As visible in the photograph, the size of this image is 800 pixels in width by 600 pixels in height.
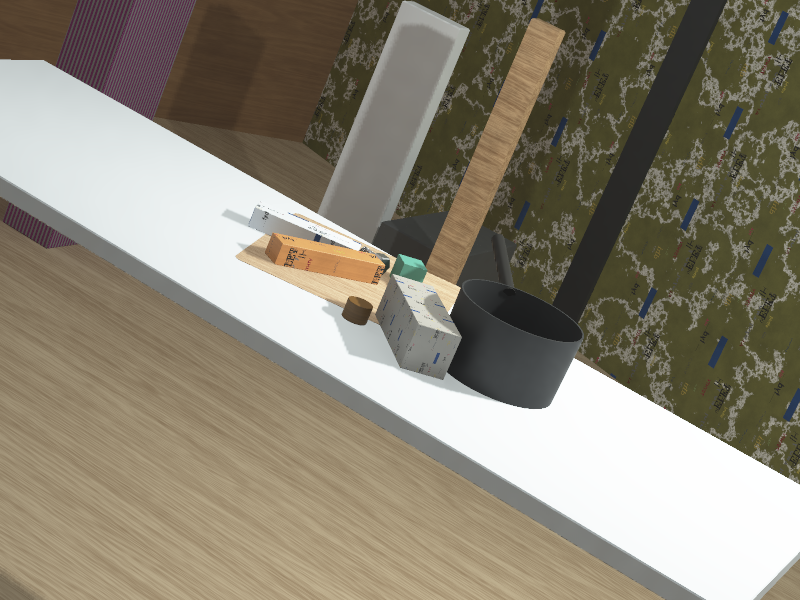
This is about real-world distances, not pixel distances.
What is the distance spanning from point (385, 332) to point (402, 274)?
255 mm

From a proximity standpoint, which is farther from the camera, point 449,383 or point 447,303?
point 447,303

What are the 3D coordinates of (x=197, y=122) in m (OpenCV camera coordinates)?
(-0.781, -0.685, 6.654)

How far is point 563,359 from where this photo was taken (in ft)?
8.36

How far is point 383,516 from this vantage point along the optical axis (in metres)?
4.10

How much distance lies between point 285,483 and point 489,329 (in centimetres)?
164.0

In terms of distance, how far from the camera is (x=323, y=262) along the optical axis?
9.014 feet

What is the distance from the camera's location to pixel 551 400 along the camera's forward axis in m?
2.60

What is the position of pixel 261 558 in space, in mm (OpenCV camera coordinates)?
(-295, 551, 3675)

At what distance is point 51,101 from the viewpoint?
3.05 m

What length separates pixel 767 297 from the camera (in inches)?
211.06

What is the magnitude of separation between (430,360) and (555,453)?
23.0 centimetres

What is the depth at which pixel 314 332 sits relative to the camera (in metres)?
2.50

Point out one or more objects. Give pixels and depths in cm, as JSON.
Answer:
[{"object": "block", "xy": [409, 268], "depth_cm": 283.9}, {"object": "box", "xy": [417, 327], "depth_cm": 248.2}]

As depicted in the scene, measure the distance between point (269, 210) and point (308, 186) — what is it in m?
3.65

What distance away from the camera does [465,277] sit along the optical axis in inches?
190.28

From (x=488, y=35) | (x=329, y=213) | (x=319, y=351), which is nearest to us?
(x=319, y=351)

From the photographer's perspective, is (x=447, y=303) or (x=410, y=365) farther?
(x=447, y=303)
